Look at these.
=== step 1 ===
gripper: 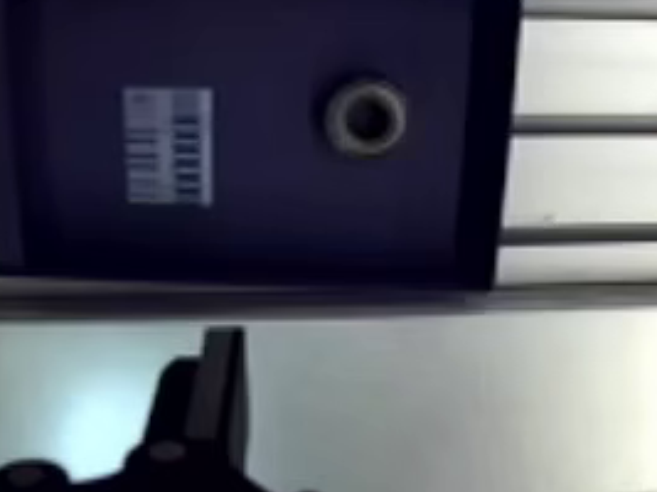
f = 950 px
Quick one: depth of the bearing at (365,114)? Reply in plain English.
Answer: The camera is separated from the bearing at (365,114) by 376 millimetres.
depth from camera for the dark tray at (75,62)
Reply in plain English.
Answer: The camera is separated from the dark tray at (75,62) by 367 millimetres.
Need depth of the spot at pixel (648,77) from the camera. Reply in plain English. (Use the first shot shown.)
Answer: The estimated depth of the spot at pixel (648,77) from the camera is 375 millimetres.
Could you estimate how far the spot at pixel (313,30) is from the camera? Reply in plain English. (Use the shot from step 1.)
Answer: The distance from the camera to the spot at pixel (313,30) comes out to 363 millimetres.
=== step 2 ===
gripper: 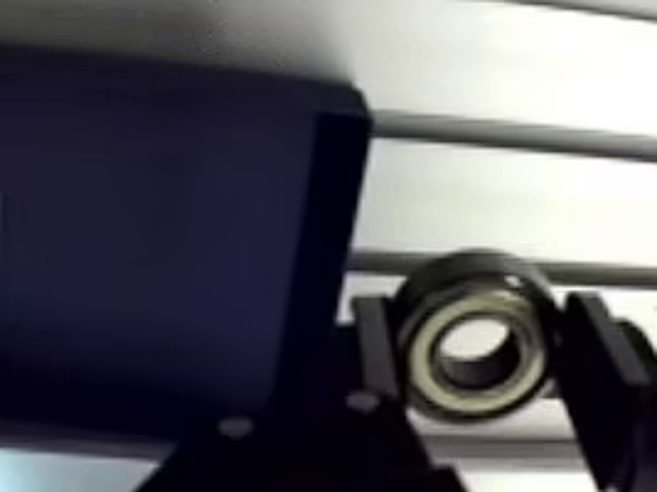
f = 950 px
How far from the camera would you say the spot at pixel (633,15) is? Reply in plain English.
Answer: From the viewpoint of this photo, the spot at pixel (633,15) is 302 millimetres away.
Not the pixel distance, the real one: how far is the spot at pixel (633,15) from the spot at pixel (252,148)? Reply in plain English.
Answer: Between the spot at pixel (633,15) and the spot at pixel (252,148), the distance is 136 millimetres.
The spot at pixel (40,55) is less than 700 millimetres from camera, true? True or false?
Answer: true
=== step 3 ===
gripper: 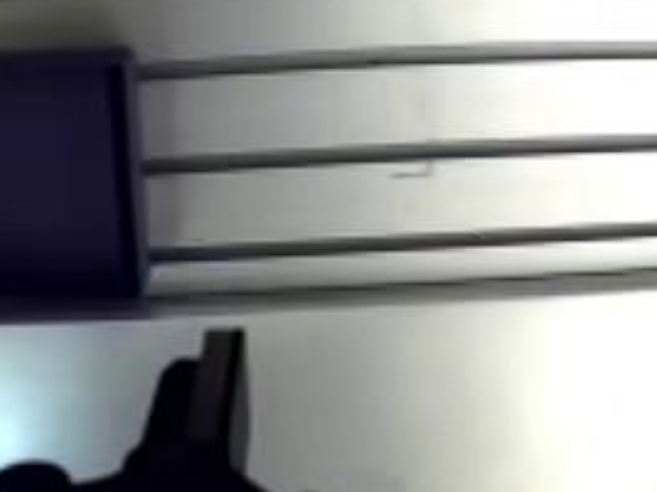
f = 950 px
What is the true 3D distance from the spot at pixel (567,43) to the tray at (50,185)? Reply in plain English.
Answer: A string stretched from the spot at pixel (567,43) to the tray at (50,185) would measure 275 millimetres.
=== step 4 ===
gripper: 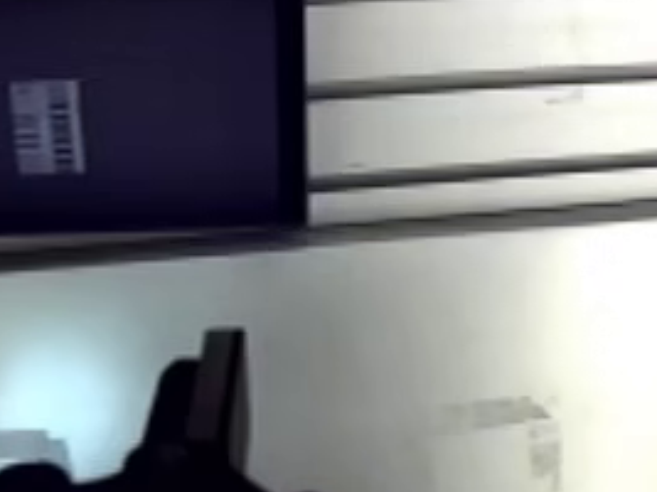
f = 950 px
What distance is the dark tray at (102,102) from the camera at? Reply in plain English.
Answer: Along the camera's viewing axis, the dark tray at (102,102) is 470 millimetres out.
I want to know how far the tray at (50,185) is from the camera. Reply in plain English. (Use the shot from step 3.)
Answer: From the lens, the tray at (50,185) is about 476 millimetres away.
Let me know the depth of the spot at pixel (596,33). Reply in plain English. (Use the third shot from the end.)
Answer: The depth of the spot at pixel (596,33) is 301 millimetres.
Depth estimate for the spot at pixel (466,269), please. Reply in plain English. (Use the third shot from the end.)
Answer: The distance between the lens and the spot at pixel (466,269) is 177 millimetres.
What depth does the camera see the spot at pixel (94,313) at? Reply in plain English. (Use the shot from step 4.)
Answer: In camera coordinates, the spot at pixel (94,313) has a depth of 511 millimetres.
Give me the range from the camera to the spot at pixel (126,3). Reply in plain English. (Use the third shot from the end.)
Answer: Along the camera's viewing axis, the spot at pixel (126,3) is 287 millimetres out.
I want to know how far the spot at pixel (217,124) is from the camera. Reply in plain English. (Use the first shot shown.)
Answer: The z-distance from the camera to the spot at pixel (217,124) is 378 millimetres.
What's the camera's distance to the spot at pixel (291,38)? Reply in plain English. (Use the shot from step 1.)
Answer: The scene depth at the spot at pixel (291,38) is 364 millimetres.
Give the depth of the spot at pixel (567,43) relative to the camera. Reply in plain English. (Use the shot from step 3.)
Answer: The z-distance from the camera to the spot at pixel (567,43) is 459 millimetres.
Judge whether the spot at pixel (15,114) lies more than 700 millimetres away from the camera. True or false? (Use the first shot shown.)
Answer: false
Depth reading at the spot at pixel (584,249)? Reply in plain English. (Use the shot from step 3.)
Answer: The distance from the camera to the spot at pixel (584,249) comes out to 501 millimetres.
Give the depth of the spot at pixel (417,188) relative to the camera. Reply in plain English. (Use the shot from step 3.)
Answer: The spot at pixel (417,188) is at a depth of 485 millimetres.
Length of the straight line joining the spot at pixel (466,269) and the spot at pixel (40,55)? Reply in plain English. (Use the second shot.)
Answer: The Euclidean distance from the spot at pixel (466,269) to the spot at pixel (40,55) measures 172 millimetres.
